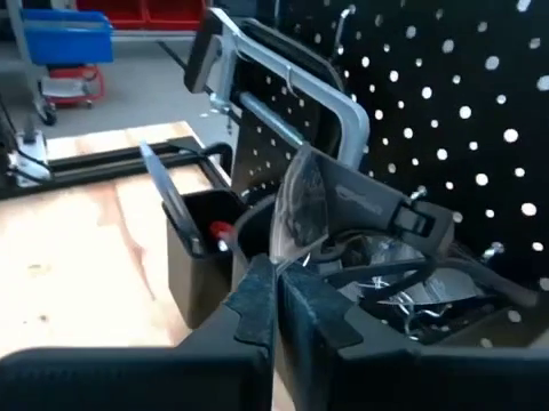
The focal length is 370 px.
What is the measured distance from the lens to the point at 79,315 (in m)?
0.459

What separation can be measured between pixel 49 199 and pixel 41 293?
0.213 m

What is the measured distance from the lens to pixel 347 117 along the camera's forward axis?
0.227 metres

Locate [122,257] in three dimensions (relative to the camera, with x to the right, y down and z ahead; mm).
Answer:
(-232, 80, 546)

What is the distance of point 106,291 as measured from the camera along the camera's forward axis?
1.624ft

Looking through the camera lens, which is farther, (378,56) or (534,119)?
(378,56)

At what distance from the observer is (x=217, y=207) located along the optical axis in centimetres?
42.2

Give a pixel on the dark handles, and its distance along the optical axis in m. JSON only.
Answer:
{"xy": [205, 50], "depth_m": 0.352}

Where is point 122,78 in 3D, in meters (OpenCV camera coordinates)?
(-1.248, -1.051, 2.930)

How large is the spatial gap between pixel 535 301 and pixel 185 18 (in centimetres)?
372.7

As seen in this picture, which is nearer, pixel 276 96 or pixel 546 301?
pixel 546 301

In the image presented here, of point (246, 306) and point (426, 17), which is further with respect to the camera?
point (426, 17)

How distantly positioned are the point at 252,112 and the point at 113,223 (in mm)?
380

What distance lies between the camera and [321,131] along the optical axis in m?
0.259

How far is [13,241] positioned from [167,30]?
3.289m

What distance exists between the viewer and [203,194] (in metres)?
0.404

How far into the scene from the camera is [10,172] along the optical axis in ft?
1.977

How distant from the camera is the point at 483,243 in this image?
205mm
